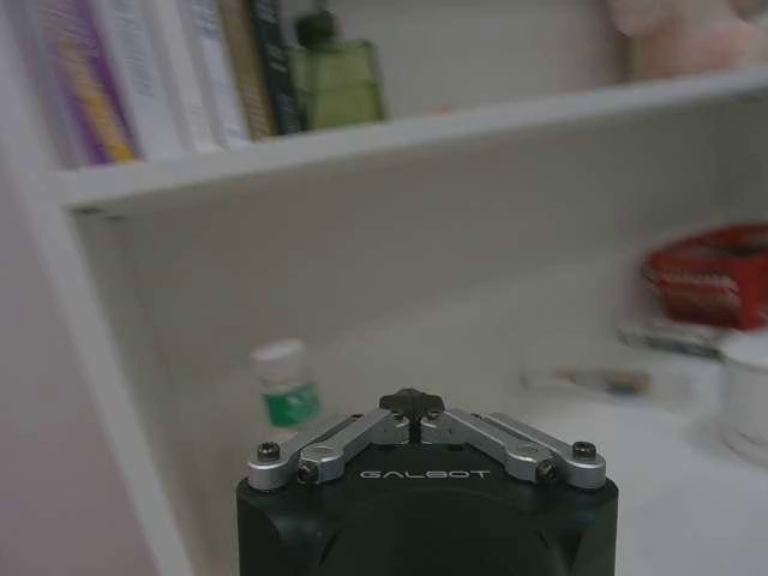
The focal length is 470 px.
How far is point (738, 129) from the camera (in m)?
0.805
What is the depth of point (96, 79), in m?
0.305
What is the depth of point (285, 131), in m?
0.351
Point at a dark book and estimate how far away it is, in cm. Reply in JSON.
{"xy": [265, 27], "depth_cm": 33.7}
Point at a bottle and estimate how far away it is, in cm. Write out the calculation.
Location: (283, 371)
Endpoints: (261, 395), (315, 380)
Apparent size = sqrt((315 - 261)^2 + (395 - 380)^2) = 56 px
Real size ≈ 4.1 cm
Distance = focal length * real size / apparent size = 470 * 4.1 / 56 = 34.4 cm
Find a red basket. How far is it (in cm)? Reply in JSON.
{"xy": [708, 276], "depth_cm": 67.2}
